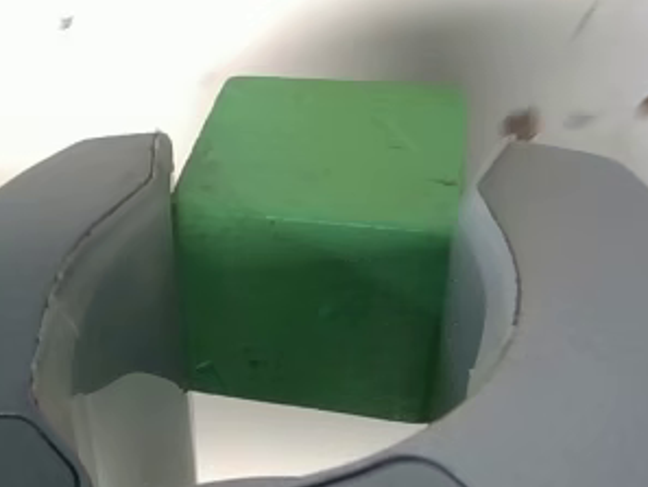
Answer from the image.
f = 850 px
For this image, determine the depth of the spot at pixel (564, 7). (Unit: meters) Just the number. 0.258
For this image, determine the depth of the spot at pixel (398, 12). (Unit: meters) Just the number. 0.257
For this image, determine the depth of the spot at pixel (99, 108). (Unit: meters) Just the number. 0.273
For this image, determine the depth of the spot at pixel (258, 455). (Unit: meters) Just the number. 0.361
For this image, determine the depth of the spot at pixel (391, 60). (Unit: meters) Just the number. 0.266
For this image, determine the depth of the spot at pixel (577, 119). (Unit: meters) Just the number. 0.278
